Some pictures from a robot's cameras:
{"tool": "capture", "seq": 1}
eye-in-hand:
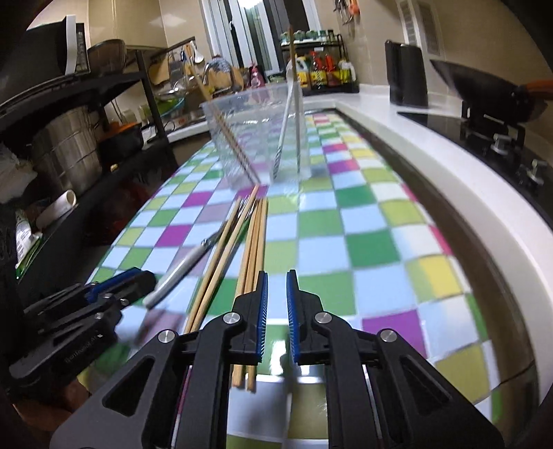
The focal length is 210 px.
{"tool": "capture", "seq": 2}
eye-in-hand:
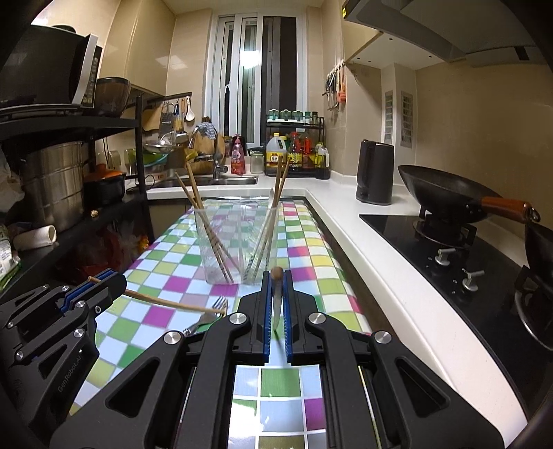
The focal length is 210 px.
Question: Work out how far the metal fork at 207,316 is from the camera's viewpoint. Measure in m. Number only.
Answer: 0.306

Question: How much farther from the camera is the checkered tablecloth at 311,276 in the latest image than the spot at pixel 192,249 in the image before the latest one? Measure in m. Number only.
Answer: 0.186

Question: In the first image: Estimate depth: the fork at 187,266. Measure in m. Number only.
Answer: 0.218

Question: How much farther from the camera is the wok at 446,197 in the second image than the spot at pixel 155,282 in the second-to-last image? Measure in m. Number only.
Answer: 0.194

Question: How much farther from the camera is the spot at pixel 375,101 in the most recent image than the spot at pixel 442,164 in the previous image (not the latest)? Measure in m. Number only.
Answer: 0.718

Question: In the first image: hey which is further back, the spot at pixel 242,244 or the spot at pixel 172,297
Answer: spot at pixel 242,244

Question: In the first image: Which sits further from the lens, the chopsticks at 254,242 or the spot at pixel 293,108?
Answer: spot at pixel 293,108

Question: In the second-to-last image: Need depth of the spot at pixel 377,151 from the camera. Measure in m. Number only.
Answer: 0.379

